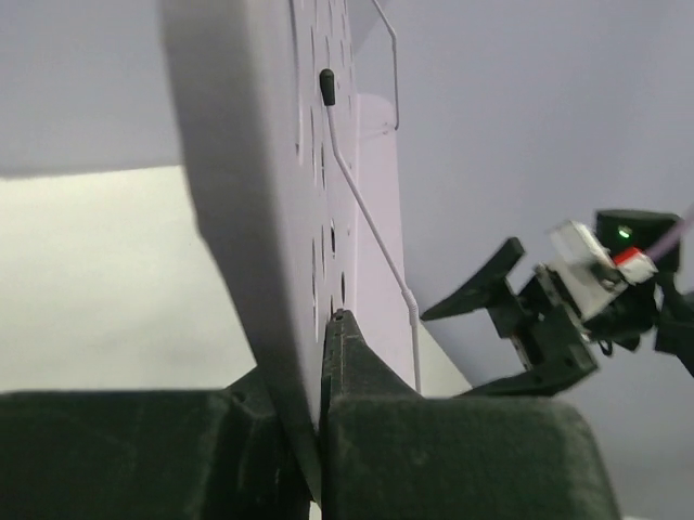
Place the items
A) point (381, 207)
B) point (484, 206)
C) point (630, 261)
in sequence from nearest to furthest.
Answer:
point (381, 207)
point (630, 261)
point (484, 206)

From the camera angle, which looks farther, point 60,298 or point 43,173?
point 43,173

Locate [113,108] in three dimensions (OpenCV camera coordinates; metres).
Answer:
(-0.330, -0.219, 0.587)

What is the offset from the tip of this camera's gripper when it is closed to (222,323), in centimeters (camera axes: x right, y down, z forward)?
(-17.8, 6.6, 46.6)

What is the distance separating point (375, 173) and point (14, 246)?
46.9 cm

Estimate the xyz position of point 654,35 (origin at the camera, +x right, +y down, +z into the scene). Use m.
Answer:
(0.417, -0.315, 0.575)

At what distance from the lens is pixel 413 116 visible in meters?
0.82

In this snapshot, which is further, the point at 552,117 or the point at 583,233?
the point at 552,117

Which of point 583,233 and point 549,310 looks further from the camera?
point 549,310

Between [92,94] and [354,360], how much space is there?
61.8cm

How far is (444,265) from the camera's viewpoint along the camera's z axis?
2.792 ft

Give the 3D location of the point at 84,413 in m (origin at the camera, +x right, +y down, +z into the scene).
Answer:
(-0.020, 0.011, 0.032)

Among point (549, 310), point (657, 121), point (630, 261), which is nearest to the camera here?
point (630, 261)

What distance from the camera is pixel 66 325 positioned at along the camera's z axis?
49.4cm

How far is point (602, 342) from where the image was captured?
403 mm

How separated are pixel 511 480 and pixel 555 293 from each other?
385mm

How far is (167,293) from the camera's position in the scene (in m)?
0.59

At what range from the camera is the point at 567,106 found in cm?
65.7

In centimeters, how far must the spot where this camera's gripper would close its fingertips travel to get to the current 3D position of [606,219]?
34.9

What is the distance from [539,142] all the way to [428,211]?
236 millimetres

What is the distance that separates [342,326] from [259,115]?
0.08m

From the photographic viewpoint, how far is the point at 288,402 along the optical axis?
2.73 inches

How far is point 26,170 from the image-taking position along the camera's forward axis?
58.0 cm

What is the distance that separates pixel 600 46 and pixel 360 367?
72.3 centimetres

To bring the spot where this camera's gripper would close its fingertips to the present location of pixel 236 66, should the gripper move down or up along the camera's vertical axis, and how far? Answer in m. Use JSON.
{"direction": "up", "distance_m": 0.039}

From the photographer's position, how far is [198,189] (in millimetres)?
47

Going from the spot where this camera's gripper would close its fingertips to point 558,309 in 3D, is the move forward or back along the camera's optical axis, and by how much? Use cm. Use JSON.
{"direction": "forward", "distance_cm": 21.4}
